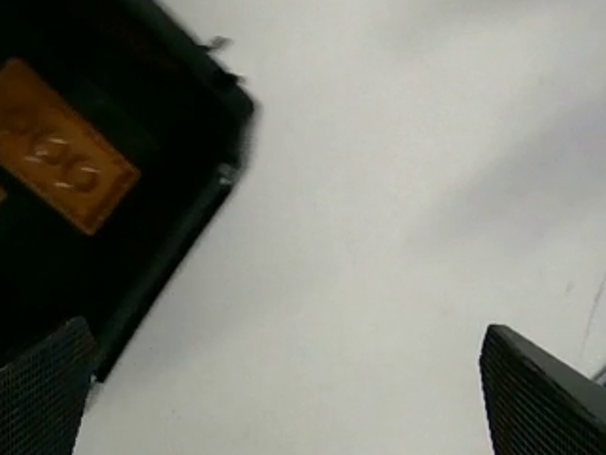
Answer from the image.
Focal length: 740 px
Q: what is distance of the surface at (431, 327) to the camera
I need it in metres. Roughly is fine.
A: In camera coordinates, the surface at (431, 327) has a depth of 0.44 m.
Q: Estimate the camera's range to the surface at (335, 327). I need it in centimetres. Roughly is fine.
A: The surface at (335, 327) sits 39 cm from the camera.
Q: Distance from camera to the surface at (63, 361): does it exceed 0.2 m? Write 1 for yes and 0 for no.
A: 0
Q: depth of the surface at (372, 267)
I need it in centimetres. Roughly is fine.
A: The distance between the lens and the surface at (372, 267) is 41 cm.
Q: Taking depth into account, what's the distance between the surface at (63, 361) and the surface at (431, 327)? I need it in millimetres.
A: A string stretched from the surface at (63, 361) to the surface at (431, 327) would measure 336 mm.
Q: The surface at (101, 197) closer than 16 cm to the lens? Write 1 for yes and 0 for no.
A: 0
